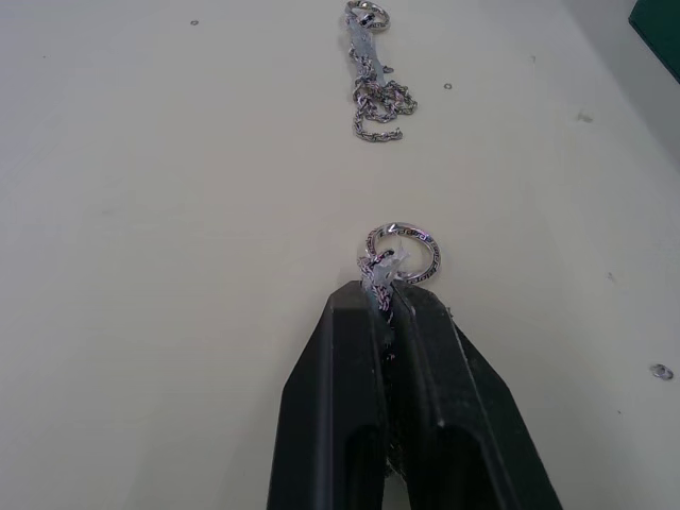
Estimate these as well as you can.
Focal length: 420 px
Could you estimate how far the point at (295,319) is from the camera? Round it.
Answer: 10 cm
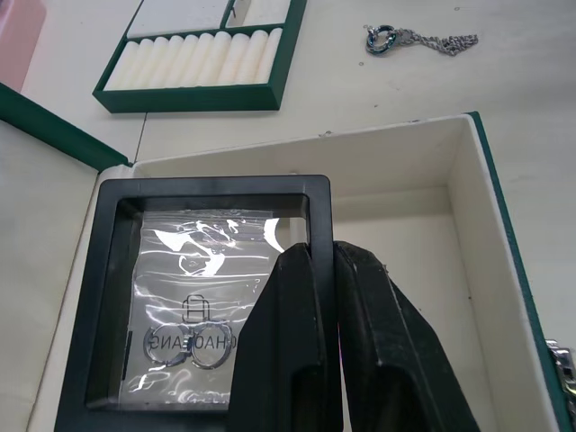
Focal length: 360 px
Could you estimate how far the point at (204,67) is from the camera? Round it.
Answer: 27 cm
